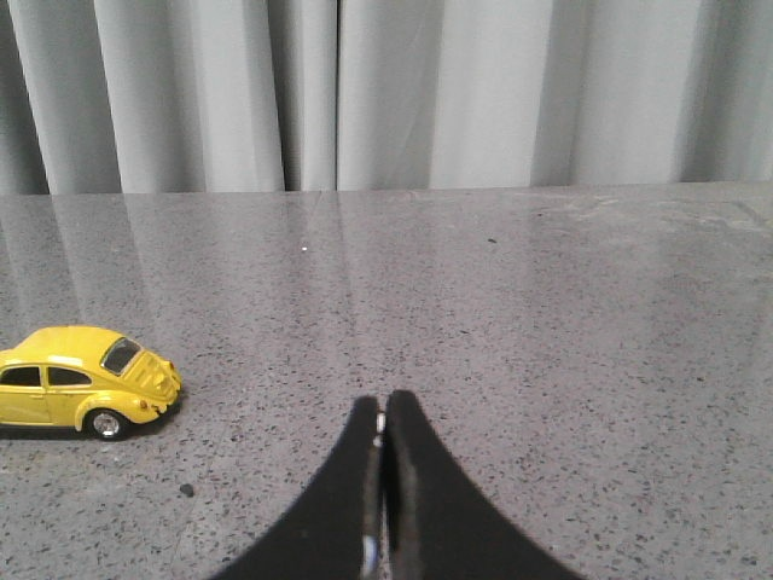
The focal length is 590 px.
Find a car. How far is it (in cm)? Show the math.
Position in the image: (81, 377)
Endpoints: (81, 431), (96, 328)
Size in the image = √((96 - 81)² + (431 - 328)²) = 104 px
Real size ≈ 4.8 cm
Distance = focal length · real size / size in the image = 590 · 4.8 / 104 = 27.2 cm
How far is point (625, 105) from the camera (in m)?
0.659
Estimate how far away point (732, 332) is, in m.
0.352
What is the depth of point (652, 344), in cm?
34.0
